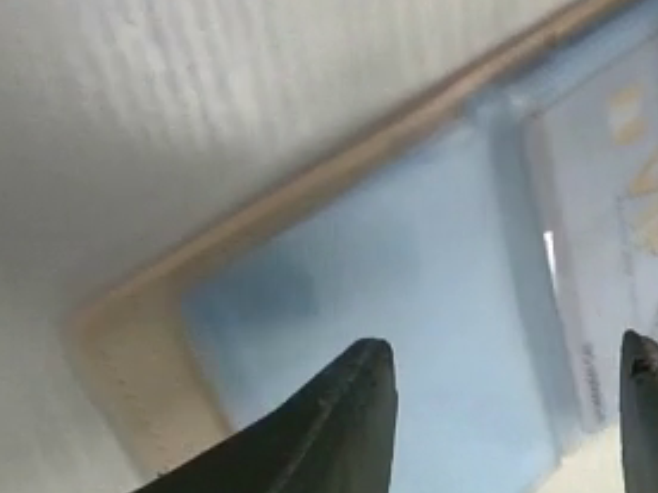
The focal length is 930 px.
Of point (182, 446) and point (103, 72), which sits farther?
point (182, 446)

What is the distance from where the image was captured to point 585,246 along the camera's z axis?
0.650 ft

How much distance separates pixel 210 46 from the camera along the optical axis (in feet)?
0.464

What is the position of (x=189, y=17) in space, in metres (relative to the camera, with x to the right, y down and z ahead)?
(-0.019, -0.033, 0.138)

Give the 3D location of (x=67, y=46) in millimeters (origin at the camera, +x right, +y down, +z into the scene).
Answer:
(-34, -27, 131)

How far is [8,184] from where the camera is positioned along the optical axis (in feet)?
0.435

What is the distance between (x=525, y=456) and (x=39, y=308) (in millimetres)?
122

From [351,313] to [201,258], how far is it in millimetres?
33

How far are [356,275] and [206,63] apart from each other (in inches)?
1.91

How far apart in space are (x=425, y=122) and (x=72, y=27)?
6.3 centimetres

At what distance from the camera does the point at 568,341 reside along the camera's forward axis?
20.8 centimetres

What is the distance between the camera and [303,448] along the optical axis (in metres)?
0.099

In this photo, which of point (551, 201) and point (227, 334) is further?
point (551, 201)

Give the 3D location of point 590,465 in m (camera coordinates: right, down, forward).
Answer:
(0.068, 0.057, 0.234)

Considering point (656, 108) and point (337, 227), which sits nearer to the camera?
point (337, 227)

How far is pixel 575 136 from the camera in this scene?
7.29 inches

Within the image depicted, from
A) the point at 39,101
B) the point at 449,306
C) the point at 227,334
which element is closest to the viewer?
the point at 39,101

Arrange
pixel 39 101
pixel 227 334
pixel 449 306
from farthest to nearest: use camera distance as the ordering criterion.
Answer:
pixel 449 306 → pixel 227 334 → pixel 39 101

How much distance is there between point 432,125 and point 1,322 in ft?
0.254

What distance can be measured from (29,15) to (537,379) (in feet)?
0.431

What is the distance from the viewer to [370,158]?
6.44 inches

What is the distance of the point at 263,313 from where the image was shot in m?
0.161

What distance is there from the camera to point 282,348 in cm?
16.6
